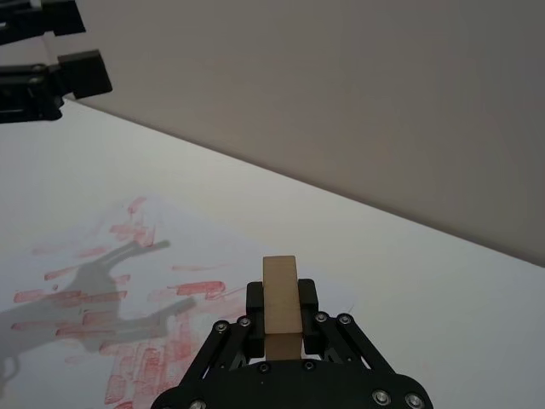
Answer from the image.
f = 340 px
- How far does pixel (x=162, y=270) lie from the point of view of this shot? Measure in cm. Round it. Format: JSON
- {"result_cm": 31}
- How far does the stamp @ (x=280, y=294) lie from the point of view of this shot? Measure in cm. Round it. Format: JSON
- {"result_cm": 16}
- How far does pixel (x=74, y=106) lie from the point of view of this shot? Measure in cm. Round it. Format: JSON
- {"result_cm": 68}
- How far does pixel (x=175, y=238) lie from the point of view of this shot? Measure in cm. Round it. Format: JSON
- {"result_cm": 35}
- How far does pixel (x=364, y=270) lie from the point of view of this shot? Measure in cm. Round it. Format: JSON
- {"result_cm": 32}
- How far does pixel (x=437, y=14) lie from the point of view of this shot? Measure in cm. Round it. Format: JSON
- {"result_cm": 30}
